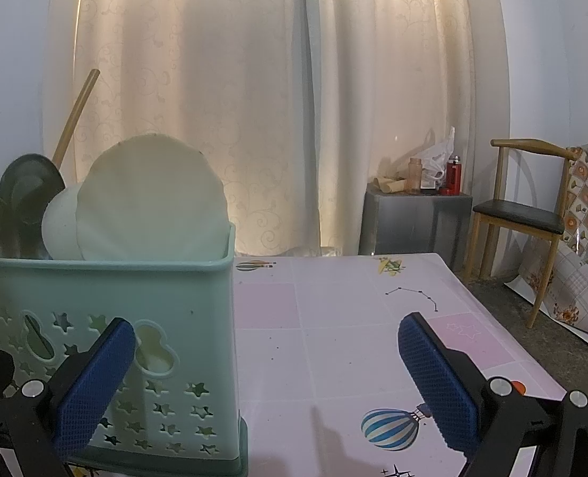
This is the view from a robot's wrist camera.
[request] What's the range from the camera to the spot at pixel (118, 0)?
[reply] ~96.3 cm
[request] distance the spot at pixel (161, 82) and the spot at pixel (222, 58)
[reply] ~26.4 cm
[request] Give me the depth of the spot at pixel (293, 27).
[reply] ~117.0 cm
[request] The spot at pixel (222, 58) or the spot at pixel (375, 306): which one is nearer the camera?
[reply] The spot at pixel (375, 306)
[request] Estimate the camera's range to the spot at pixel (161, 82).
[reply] ~115.7 cm
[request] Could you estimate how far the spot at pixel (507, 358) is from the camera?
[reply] ~27.2 cm
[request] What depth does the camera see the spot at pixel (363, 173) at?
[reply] ~138.3 cm
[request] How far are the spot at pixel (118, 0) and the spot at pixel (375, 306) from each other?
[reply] ~144.2 cm
